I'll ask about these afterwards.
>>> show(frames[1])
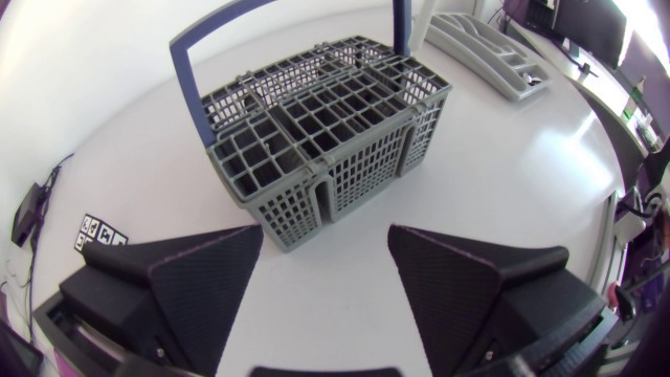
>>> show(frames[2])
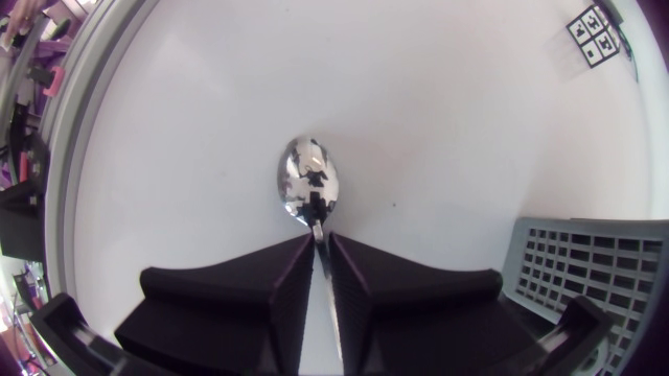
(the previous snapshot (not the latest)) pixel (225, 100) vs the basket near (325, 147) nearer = basket near (325, 147)
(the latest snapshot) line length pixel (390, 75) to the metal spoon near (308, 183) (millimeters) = 75
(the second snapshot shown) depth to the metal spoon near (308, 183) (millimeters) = 105
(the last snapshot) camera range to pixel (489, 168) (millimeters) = 114
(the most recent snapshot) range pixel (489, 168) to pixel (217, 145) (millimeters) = 155
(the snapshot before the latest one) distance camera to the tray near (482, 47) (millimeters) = 419
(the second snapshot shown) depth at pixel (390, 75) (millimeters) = 120
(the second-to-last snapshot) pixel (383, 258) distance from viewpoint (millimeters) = 227
